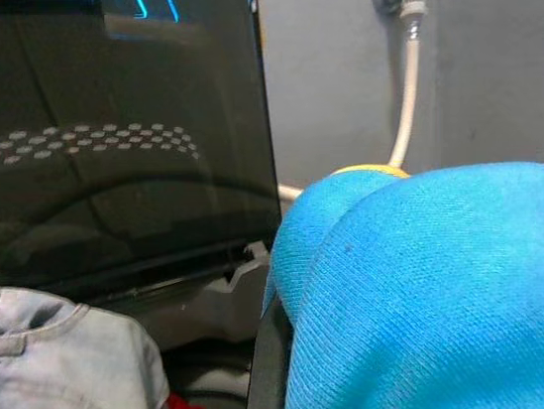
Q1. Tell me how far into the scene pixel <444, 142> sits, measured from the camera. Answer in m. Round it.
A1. 0.67 m.

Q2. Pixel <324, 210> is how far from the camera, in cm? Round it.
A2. 8 cm.

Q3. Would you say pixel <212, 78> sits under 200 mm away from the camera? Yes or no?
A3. No.

